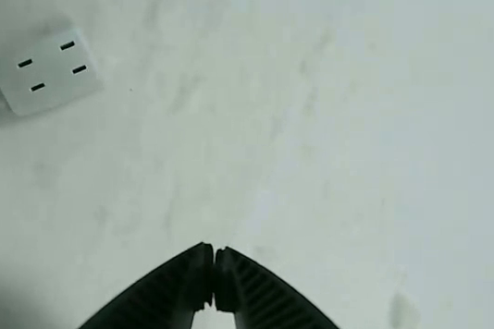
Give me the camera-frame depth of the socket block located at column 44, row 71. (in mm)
202 mm
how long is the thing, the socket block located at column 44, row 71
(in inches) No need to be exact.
2 in
